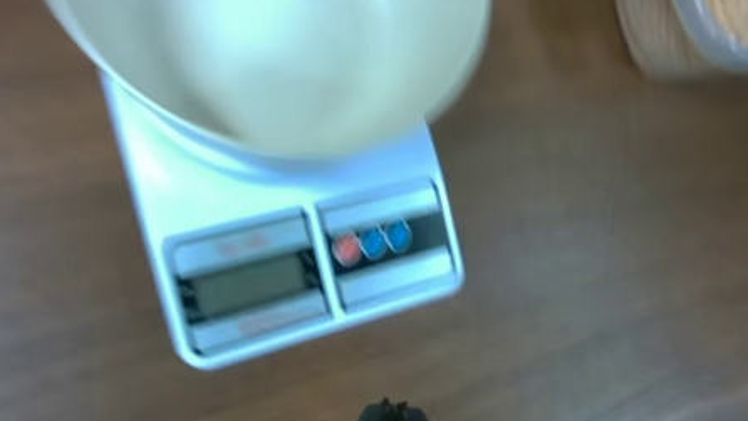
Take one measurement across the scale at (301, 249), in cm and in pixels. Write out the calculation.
Real span ≈ 15.1 cm
Edges: (142, 226), (433, 148)
Apparent span = sqrt((433 - 142)^2 + (226 - 148)^2) = 301 px
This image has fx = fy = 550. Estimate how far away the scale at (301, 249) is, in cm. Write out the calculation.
Distance from the camera = focal length * real span / apparent span = 550 * 15.1 / 301 = 27.6 cm
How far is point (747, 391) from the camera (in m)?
0.38
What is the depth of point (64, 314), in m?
0.25
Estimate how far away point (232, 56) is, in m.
0.26
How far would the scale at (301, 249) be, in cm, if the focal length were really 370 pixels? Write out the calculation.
Distance from the camera = focal length * real span / apparent span = 370 * 15.1 / 301 = 18.6 cm
